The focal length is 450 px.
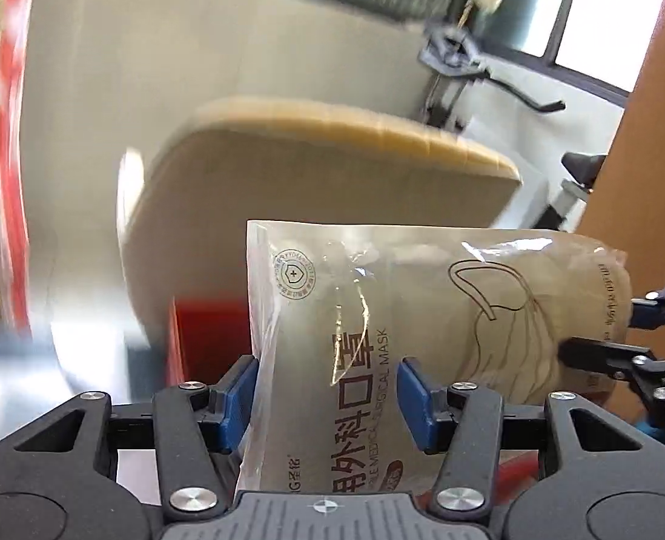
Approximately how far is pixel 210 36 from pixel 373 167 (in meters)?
1.31

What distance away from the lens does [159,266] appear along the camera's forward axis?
1.656ft

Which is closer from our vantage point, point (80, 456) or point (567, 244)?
point (80, 456)

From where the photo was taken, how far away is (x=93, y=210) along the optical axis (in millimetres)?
1561

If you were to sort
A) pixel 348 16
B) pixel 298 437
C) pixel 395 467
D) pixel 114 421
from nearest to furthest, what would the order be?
pixel 114 421 < pixel 298 437 < pixel 395 467 < pixel 348 16

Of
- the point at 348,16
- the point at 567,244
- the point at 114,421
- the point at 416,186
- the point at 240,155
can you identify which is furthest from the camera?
the point at 348,16

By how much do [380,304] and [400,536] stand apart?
0.12 meters

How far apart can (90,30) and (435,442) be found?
1620 millimetres

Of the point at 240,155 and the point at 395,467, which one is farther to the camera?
the point at 240,155

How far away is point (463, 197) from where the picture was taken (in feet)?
1.63

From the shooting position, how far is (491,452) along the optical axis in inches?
2.88

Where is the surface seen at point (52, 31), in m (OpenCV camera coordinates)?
(-0.932, -0.789, 1.142)

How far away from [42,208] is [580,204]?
1823mm

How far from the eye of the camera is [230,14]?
4.565ft

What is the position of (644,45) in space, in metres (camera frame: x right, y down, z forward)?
(1.091, -0.772, 1.154)

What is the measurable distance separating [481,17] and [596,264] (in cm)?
199.4

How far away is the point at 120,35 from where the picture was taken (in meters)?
1.26

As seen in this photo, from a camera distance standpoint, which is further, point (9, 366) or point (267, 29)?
point (267, 29)

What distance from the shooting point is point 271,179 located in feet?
1.35

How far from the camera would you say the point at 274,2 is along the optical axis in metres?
1.43

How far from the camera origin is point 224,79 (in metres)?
1.52

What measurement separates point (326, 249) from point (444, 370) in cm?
7.0

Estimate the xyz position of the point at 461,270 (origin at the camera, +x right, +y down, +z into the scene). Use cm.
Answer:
(5.4, 0.1, 18.5)
